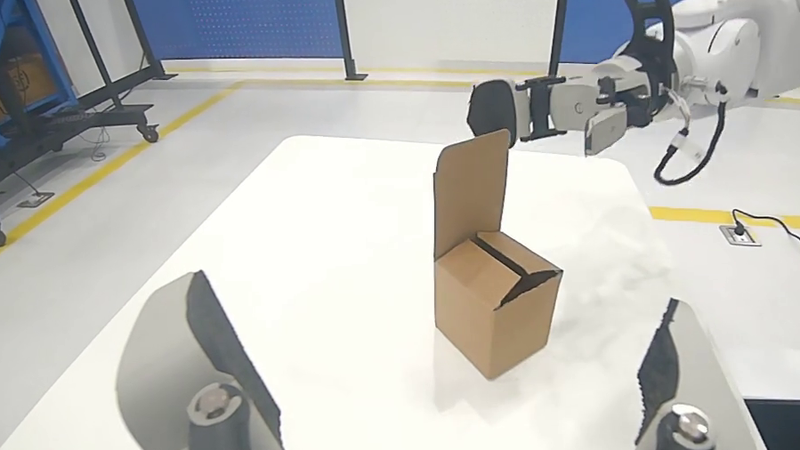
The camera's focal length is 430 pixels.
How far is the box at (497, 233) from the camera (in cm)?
35.5
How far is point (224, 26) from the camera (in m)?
2.942
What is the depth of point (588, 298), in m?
0.458
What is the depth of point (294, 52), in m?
3.031
